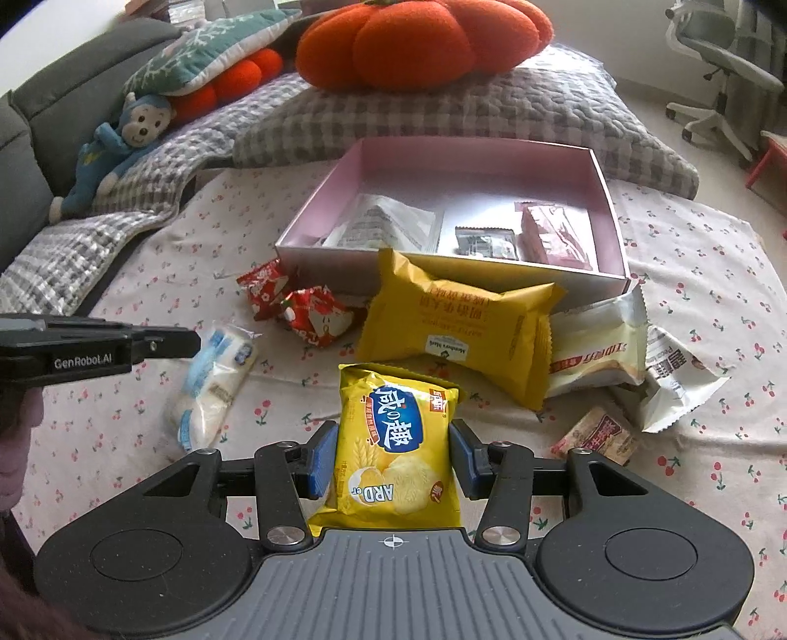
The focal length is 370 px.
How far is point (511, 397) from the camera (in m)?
0.211
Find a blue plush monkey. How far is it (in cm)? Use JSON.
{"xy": [123, 148], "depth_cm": 48.7}
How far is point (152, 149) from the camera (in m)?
0.523
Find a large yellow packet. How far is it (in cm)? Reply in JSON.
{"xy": [458, 325], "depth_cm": 20.0}
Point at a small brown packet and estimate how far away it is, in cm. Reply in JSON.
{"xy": [598, 436], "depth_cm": 16.8}
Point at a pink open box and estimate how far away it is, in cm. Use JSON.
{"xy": [603, 187], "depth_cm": 25.8}
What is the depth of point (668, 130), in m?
1.119
